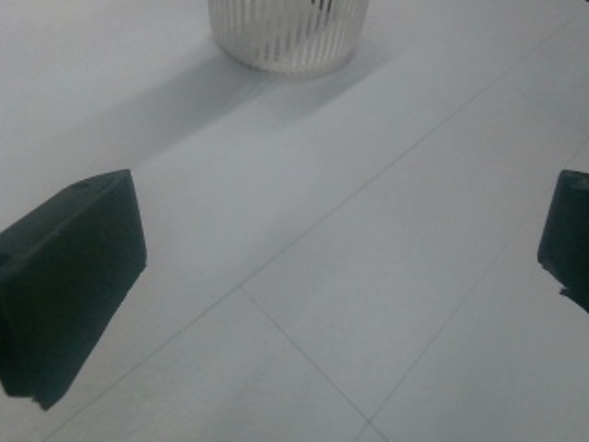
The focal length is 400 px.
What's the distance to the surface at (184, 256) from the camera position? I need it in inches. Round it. 9 inches
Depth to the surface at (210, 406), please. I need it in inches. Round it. 7 inches
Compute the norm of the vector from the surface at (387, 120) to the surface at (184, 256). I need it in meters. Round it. 0.18 meters
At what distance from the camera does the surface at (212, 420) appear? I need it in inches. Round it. 7 inches
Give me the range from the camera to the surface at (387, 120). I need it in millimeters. 299 millimeters
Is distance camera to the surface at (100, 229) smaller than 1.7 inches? No
